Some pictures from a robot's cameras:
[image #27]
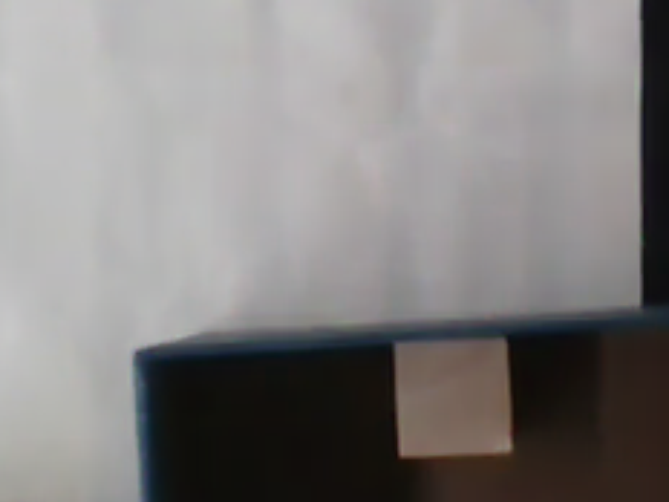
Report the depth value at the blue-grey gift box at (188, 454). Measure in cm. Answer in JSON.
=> {"value_cm": 34.2}
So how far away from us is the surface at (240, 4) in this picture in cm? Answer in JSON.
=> {"value_cm": 35.6}
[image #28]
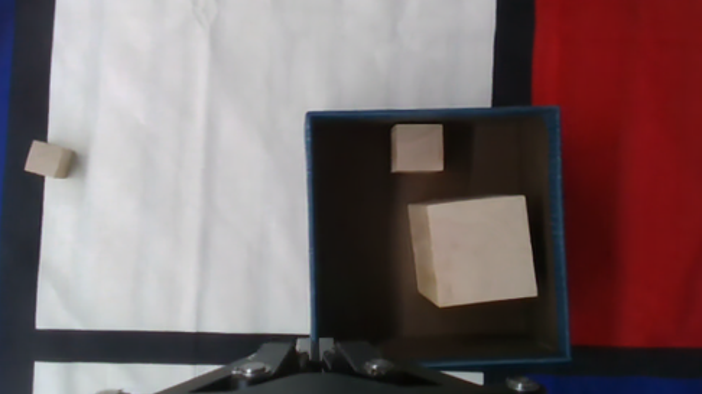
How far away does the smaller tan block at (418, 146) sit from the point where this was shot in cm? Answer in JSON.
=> {"value_cm": 41.1}
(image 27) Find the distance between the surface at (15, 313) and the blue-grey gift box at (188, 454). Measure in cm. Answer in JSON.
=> {"value_cm": 6.1}
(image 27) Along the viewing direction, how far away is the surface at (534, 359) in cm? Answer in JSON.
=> {"value_cm": 34.4}
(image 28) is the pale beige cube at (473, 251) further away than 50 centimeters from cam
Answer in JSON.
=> {"value": false}
